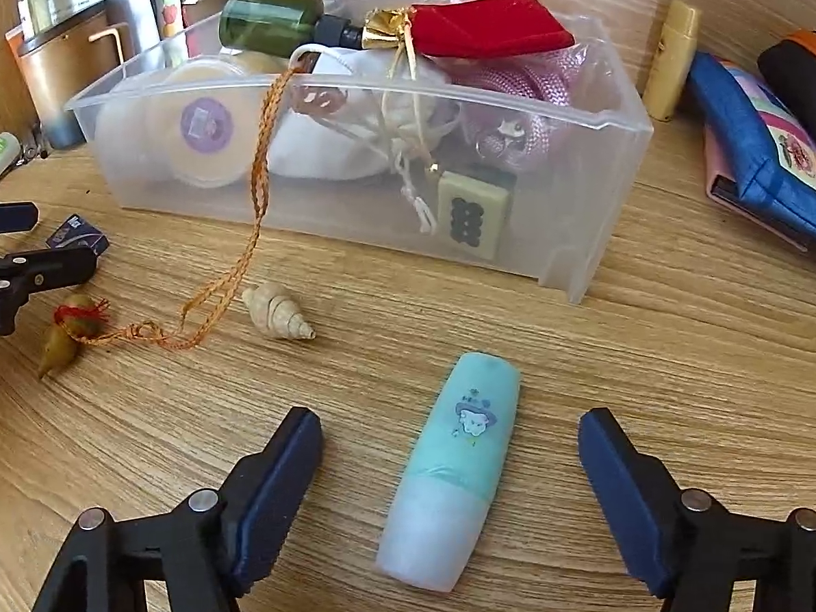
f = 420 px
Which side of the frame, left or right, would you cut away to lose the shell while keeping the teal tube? left
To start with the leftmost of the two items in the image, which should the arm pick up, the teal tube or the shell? the shell
